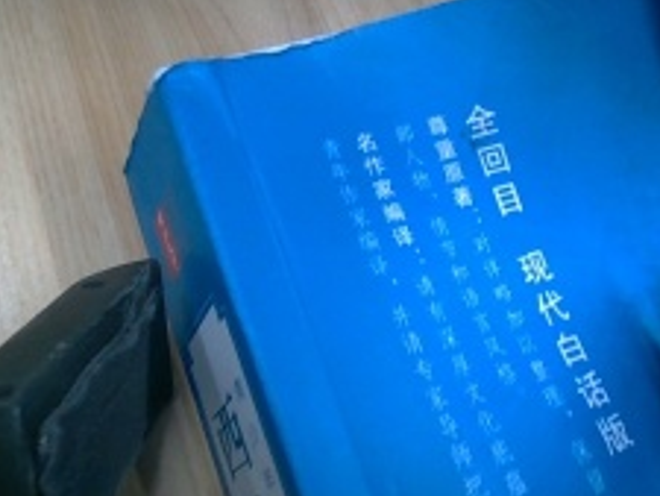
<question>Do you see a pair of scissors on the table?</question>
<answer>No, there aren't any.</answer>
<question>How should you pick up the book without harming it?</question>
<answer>Grip it firmly by the spine, keeping it closed.</answer>
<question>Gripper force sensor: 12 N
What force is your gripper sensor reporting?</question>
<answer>The gripper force sensor is reporting 12 N.</answer>
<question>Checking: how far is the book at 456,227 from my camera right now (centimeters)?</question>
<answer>9.0 centimeters</answer>
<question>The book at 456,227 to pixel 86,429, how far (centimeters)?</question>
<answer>5.4 centimeters</answer>
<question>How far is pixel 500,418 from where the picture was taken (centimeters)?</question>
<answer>8.4 centimeters</answer>
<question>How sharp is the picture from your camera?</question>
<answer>The picture is rather soft and blurry, so the smaller text is hard to read.</answer>
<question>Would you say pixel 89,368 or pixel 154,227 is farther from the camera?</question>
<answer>Pixel 154,227</answer>
